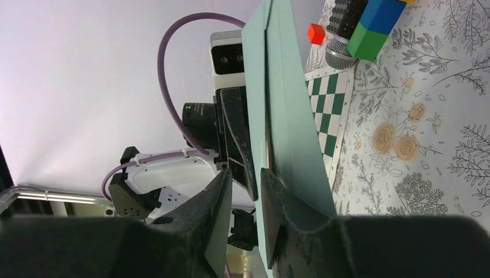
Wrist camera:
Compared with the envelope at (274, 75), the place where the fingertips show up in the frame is lower.
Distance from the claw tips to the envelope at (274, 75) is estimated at 2.3 inches.
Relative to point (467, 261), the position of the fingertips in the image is higher.
